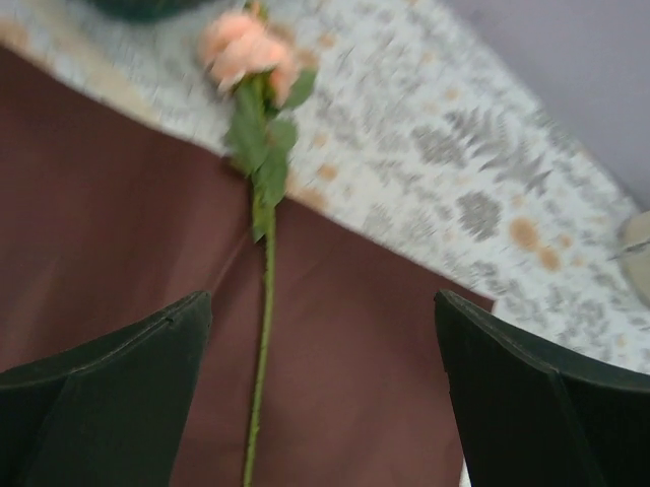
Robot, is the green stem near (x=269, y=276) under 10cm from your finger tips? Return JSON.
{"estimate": false}

